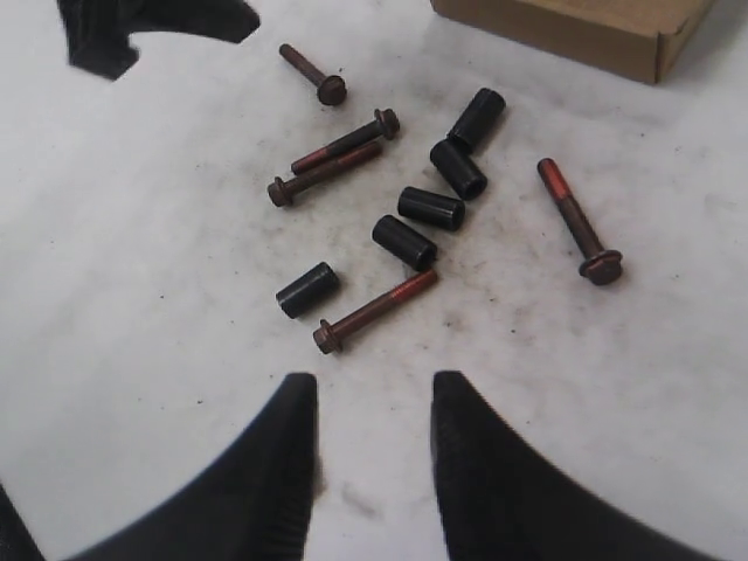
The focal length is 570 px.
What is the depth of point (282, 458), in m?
0.08
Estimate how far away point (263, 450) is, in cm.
8.4
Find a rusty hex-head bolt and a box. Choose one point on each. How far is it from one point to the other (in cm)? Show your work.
Rusty hex-head bolt: at (282, 192), depth ≈ 35.1 cm
Box: at (635, 40), depth ≈ 28.7 cm
Difference across the image ≈ 19.8 cm
Depth difference = 35.1 − 28.7 = 6.4 cm
Straight-line distance = √(difference across the image² + depth difference²) = √(19.8² + 6.4²) = 20.8 cm
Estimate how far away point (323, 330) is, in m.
0.31
